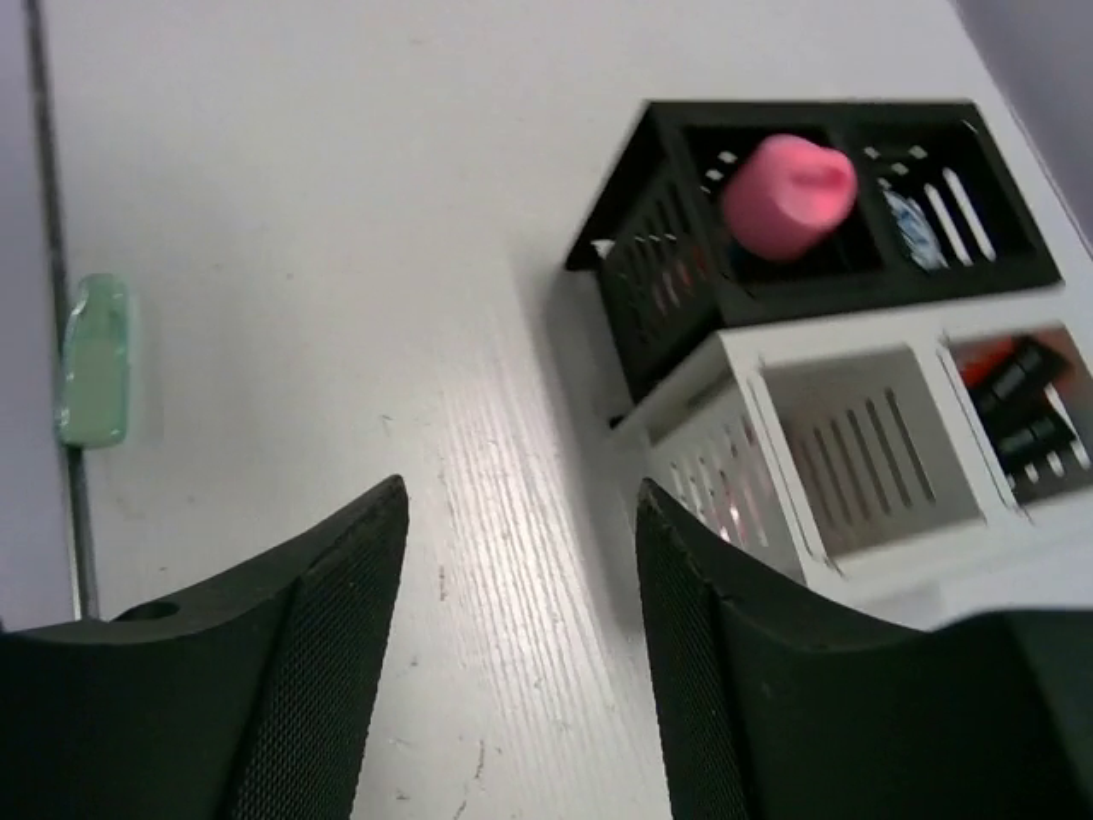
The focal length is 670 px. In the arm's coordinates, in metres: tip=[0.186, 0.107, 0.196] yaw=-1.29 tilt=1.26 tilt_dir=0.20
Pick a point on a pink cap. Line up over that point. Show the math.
Pink cap: pixel (791, 195)
Where the gripper would land: (433, 588)
Error right in the image ≈ 0.111 m
Error up in the image ≈ 0.136 m
Image right, in the arm's axes = (cos(yaw), sin(yaw)) = (cos(-1.29), sin(-1.29)) = (0.277, -0.961)
Image up, in the arm's axes = (-sin(yaw), cos(yaw)) = (0.961, 0.277)
Move = error right × image right + error up × image up = 0.111 × (0.277, -0.961) + 0.136 × (0.961, 0.277) = (0.161, -0.069) m
New position = tip + move = (0.186, 0.107) + (0.161, -0.069) = (0.347, 0.038) m
Distance to move = √(0.161² + (-0.069)²) = 0.175 m
Lined up before the move (within 0.02 m)? 0.175 ≥ 0.02, so no
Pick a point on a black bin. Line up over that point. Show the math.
Black bin: pixel (654, 240)
Where the gripper would land: (433, 588)
Error right in the image ≈ 0.082 m
Error up in the image ≈ 0.150 m
Image right, in the arm's axes = (cos(yaw), sin(yaw)) = (cos(-1.29), sin(-1.29)) = (0.277, -0.961)
Image up, in the arm's axes = (-sin(yaw), cos(yaw)) = (0.961, 0.277)
Move = error right × image right + error up × image up = 0.082 × (0.277, -0.961) + 0.150 × (0.961, 0.277) = (0.167, -0.037) m
New position = tip + move = (0.186, 0.107) + (0.167, -0.037) = (0.353, 0.070) m
Distance to move = √(0.167² + (-0.037)²) = 0.171 m
Lined up before the move (within 0.02 m)? 0.171 ≥ 0.02, so no
